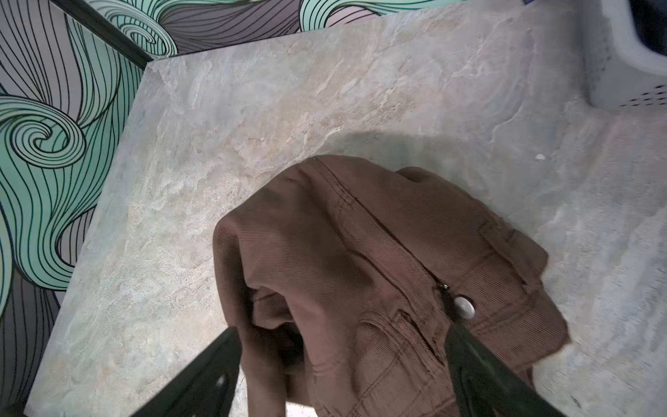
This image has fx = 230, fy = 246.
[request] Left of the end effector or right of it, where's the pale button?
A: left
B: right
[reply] B: right
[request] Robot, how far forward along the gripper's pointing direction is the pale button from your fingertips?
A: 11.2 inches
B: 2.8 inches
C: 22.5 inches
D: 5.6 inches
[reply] B: 2.8 inches
